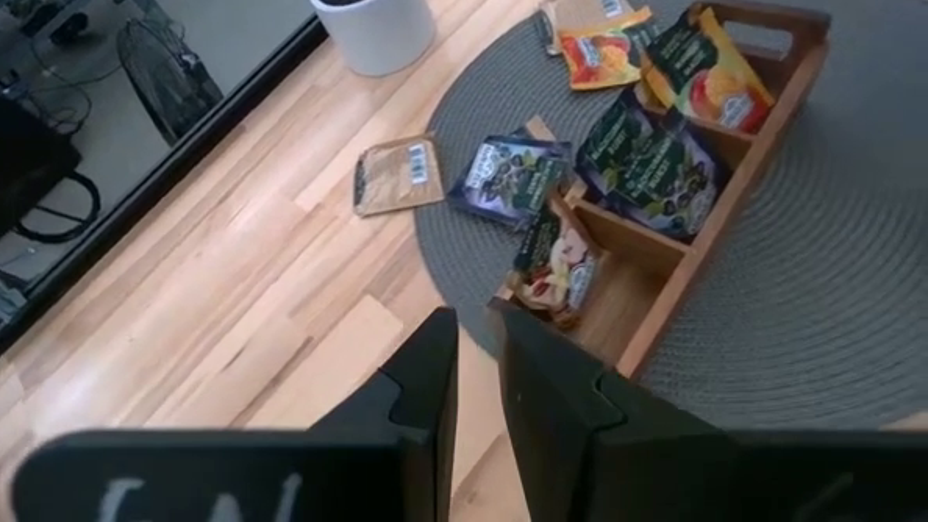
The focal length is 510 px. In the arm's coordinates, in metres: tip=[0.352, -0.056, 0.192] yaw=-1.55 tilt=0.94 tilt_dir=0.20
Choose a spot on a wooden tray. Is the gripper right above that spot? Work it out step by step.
Wooden tray: at (652, 266)
Going straight down, the gripper lands at: (541, 473)
Error right in the image ≈ 0.076 m
Error up in the image ≈ 0.102 m
Image right, in the arm's axes = (cos(yaw), sin(yaw)) = (cos(-1.55), sin(-1.55)) = (0.021, -1.000)
Image up, in the arm's axes = (-sin(yaw), cos(yaw)) = (1.000, 0.021)
Move = error right × image right + error up × image up = 0.076 × (0.021, -1.000) + 0.102 × (1.000, 0.021) = (0.104, -0.074) m
Goal = tip + move = (0.352, -0.056) + (0.104, -0.074) = (0.456, -0.130) m
Length of the move = √(0.104² + (-0.074)²) = 0.128 m
Lined up (within 0.02 m)? 0.128 ≥ 0.02, so no
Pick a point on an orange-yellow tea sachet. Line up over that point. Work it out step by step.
Orange-yellow tea sachet: at (703, 82)
Going straight down, the gripper lands at: (541, 473)
Error right in the image ≈ 0.126 m
Error up in the image ≈ 0.205 m
Image right, in the arm's axes = (cos(yaw), sin(yaw)) = (cos(-1.55), sin(-1.55)) = (0.021, -1.000)
Image up, in the arm's axes = (-sin(yaw), cos(yaw)) = (1.000, 0.021)
Move = error right × image right + error up × image up = 0.126 × (0.021, -1.000) + 0.205 × (1.000, 0.021) = (0.208, -0.122) m
Goal = tip + move = (0.352, -0.056) + (0.208, -0.122) = (0.560, -0.178) m
Length of the move = √(0.208² + (-0.122)²) = 0.241 m
Lined up already (within 0.02 m)? 0.241 ≥ 0.02, so no
